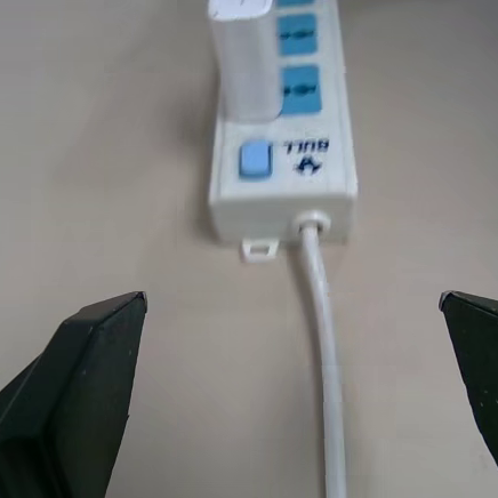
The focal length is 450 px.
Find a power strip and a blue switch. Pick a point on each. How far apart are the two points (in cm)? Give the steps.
Power strip: pixel (281, 170), depth ≈ 17.6 cm
Blue switch: pixel (256, 153), depth ≈ 17.8 cm
Offset across the image ≈ 1.2 cm
Depth offset = 17.8 − 17.6 = 0.2 cm
Straight-line distance = √(offset across the image² + depth offset²) = √(1.2² + 0.2²) = 1.2 cm
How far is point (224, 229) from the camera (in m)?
0.189
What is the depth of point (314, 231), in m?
0.185
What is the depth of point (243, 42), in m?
0.159
